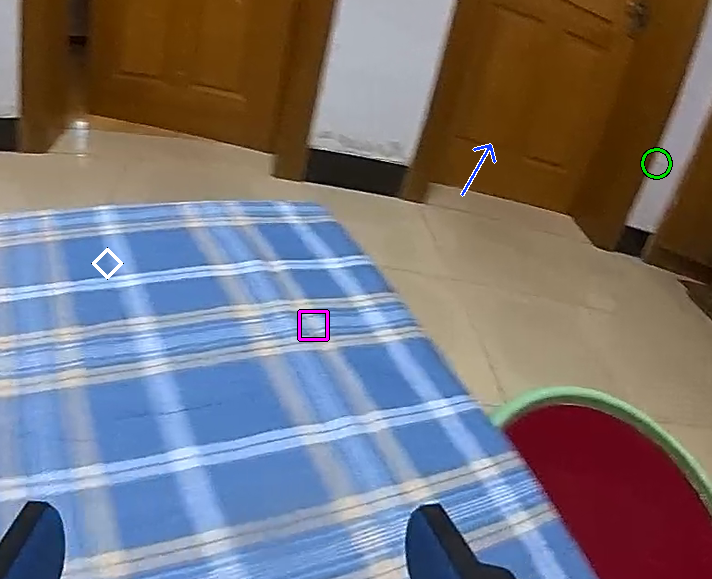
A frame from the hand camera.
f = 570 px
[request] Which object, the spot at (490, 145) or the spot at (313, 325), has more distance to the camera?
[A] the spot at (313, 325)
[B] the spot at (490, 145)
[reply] [B]
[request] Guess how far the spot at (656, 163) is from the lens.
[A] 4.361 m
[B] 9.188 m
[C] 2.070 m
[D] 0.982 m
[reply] [C]
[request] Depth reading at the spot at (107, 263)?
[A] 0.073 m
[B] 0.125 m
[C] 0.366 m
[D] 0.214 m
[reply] [C]
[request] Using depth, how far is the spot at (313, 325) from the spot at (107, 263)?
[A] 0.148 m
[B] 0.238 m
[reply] [A]
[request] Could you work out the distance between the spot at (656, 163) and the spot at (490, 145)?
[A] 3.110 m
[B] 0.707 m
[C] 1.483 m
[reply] [B]
